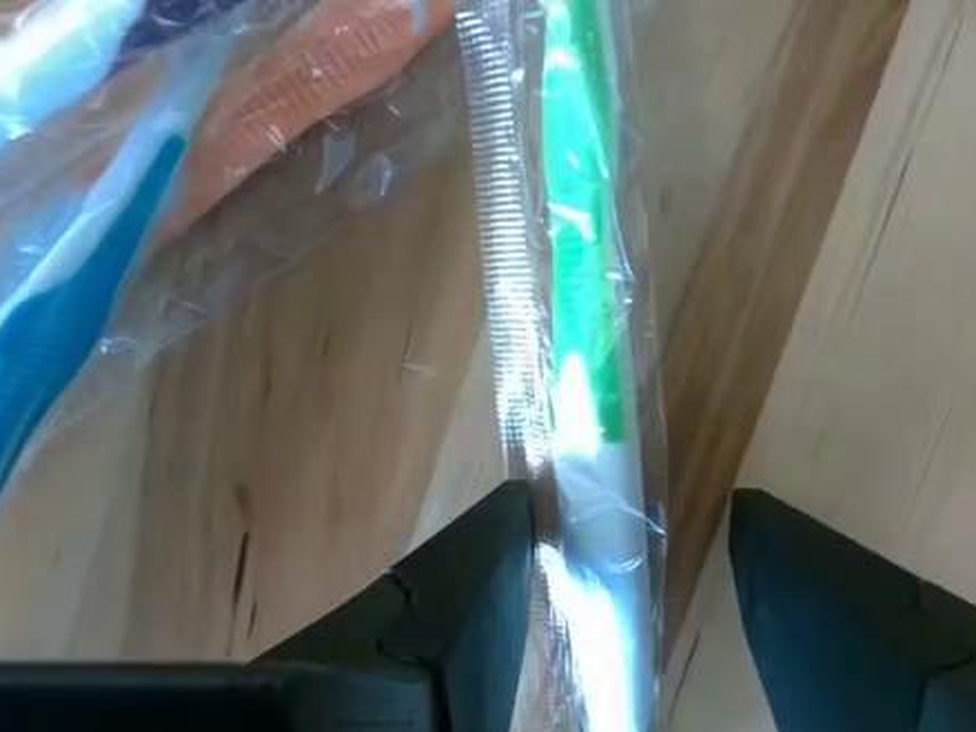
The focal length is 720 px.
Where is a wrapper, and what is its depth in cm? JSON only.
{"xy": [544, 45], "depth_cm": 8.7}
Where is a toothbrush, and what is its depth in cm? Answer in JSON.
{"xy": [36, 342], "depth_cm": 7.9}
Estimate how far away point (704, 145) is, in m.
0.098
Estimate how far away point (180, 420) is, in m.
0.097
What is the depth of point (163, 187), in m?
0.085
